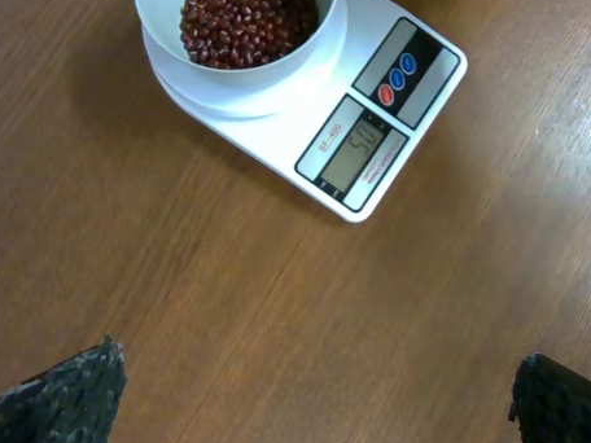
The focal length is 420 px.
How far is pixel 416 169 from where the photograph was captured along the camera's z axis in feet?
1.009

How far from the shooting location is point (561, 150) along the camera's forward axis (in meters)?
0.302

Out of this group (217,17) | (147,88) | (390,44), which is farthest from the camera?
(147,88)

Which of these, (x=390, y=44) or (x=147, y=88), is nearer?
(x=390, y=44)

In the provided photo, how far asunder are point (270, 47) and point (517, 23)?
0.202m

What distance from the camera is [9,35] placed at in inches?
13.84

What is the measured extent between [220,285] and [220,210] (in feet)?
0.179

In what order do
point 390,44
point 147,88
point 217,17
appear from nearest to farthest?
point 217,17
point 390,44
point 147,88

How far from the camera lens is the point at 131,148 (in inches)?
12.88

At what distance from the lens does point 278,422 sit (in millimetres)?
286

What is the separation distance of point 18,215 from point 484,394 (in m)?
0.360

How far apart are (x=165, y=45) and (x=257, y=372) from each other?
0.214 meters

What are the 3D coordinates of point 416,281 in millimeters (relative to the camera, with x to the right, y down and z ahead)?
(87, 43, 295)

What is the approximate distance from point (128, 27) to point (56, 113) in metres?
0.088

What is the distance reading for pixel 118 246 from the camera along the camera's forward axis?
31.5 cm

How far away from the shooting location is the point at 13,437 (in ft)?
0.215

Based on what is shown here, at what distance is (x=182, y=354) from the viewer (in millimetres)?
299

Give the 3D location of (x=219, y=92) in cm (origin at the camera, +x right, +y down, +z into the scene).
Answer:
(-5.0, -8.5, 28.3)

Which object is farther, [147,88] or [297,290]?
[147,88]

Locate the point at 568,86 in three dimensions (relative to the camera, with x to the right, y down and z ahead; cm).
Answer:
(21.1, -10.5, 30.9)

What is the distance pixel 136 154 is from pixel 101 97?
0.056m

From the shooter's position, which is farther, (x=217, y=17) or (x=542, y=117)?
(x=542, y=117)

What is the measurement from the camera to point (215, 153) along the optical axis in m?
0.321
